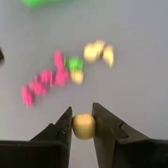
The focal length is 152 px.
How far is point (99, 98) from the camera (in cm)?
23.4
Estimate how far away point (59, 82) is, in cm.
25.9
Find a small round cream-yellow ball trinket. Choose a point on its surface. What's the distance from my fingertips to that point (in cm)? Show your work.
Where the fingertips would meet: at (76, 112), depth ≈ 11.0 cm
Small round cream-yellow ball trinket: at (83, 126), depth ≈ 8.9 cm
Forward = object depth − fingertip depth = 8.9 − 11.0 = -2.1 cm
Right of the fingertips ≈ 0.3 cm
Down from the fingertips ≈ 0.5 cm
Distance = √(forward² + right² + down²) = √((-2.1)² + 0.3² + 0.5²) = 2.2 cm
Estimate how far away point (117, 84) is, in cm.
22.9
